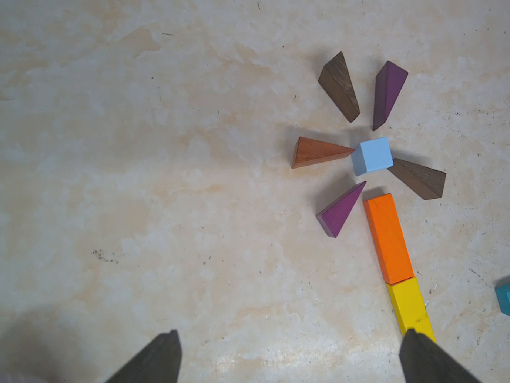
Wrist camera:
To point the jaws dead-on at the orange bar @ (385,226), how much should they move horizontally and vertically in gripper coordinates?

right 108 millimeters and down 56 millimeters

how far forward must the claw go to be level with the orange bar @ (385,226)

164 millimeters

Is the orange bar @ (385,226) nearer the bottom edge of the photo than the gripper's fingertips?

no

